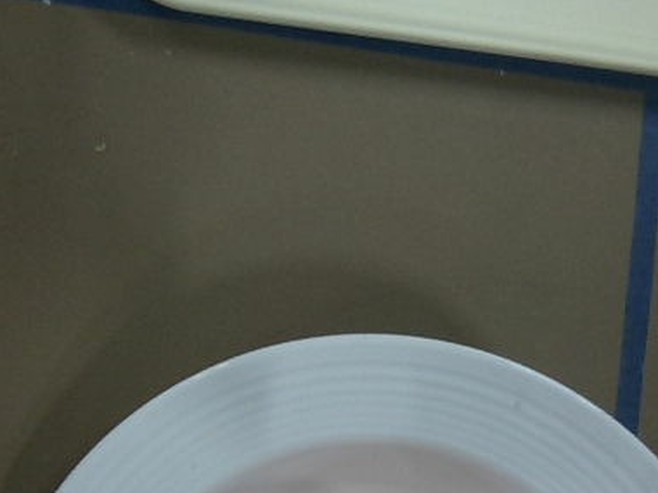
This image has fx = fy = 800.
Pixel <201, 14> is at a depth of 26.8 cm.
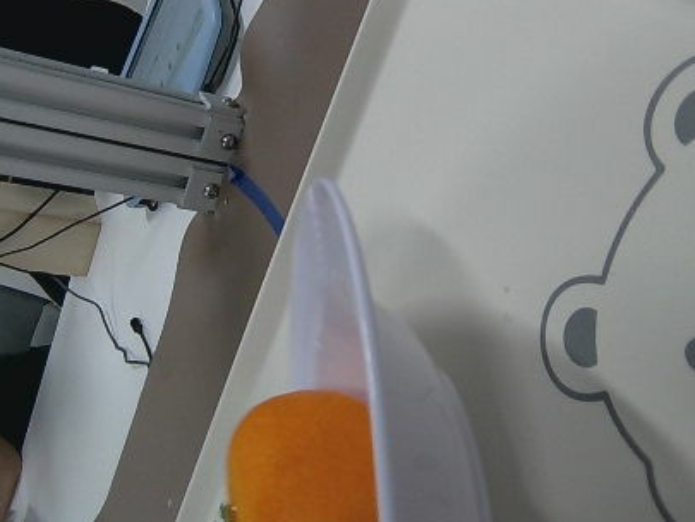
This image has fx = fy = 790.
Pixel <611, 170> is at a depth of 23.3 cm.
